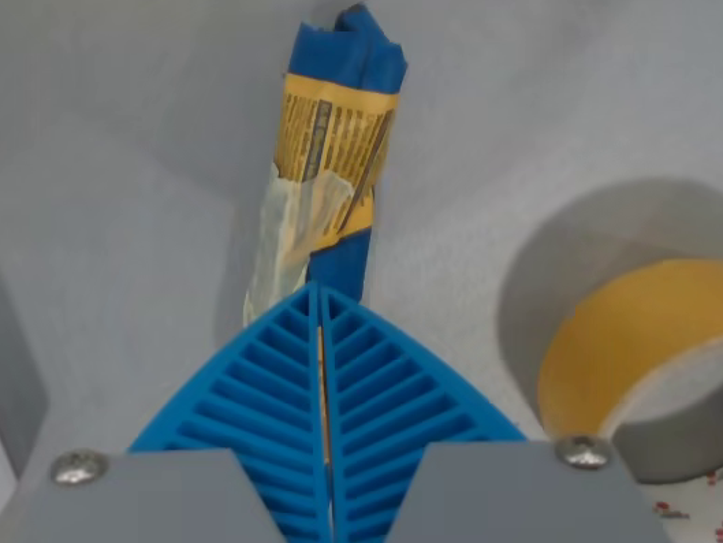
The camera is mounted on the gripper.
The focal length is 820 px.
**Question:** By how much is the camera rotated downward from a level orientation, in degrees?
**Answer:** ~69 deg.

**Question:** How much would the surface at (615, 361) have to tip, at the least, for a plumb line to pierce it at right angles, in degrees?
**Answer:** ~89 deg.

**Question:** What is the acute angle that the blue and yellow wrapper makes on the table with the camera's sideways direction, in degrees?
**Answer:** ~83 deg.

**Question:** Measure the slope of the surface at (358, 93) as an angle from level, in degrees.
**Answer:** ~6 deg.

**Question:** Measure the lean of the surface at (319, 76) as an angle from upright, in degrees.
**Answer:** ~39 deg.

